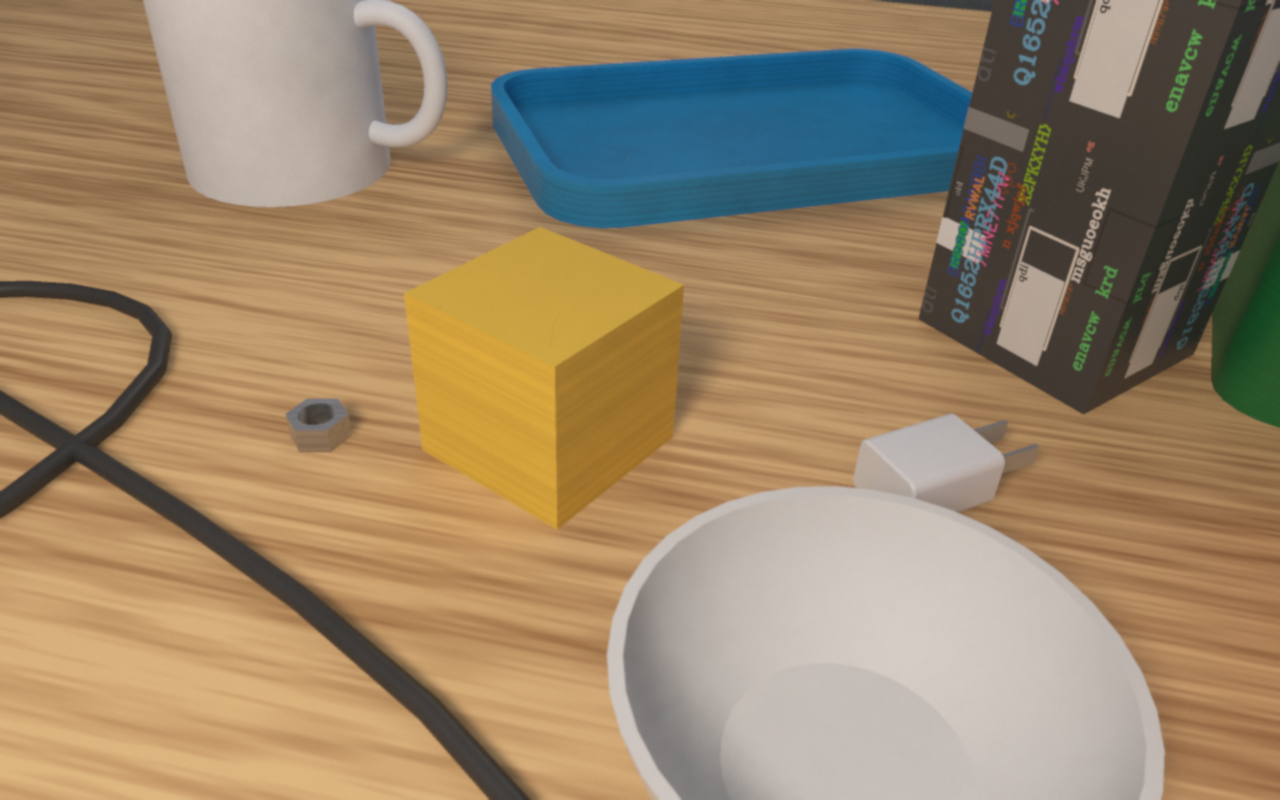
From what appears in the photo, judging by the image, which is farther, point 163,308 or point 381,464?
point 163,308

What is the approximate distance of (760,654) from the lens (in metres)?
0.23

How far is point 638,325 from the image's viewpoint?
0.853 ft

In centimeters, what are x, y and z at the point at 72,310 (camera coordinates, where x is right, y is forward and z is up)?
(-20.3, 34.9, 3.2)

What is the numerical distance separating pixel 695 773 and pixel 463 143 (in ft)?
1.22

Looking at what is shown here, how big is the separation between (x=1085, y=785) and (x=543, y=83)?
444 mm

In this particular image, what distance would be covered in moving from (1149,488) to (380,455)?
0.754 feet

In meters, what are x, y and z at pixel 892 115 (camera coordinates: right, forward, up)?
(0.140, 0.540, 0.157)

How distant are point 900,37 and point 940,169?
0.878 feet

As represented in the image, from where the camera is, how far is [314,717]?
0.22m

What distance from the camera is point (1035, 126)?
0.988ft

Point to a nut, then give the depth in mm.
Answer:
[318, 425], 287 mm

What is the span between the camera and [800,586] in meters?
0.23

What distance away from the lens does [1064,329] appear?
1.036 ft

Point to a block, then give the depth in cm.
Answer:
(545,370), 23.9 cm

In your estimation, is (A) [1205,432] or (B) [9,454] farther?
(A) [1205,432]

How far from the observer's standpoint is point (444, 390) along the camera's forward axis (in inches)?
10.67

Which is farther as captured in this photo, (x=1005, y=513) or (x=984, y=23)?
(x=984, y=23)

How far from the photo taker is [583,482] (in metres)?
0.27
